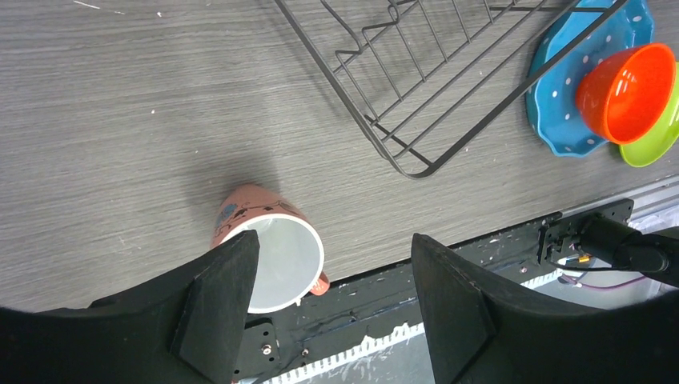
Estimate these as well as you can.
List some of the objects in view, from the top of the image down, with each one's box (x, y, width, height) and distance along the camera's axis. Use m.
black wire dish rack: [275, 0, 354, 179]; 0.357 m
blue polka dot plate: [526, 0, 128, 158]; 0.431 m
orange cup: [576, 43, 101, 102]; 0.422 m
green plate: [620, 62, 59, 105]; 0.528 m
orange cup: [211, 184, 118, 130]; 0.279 m

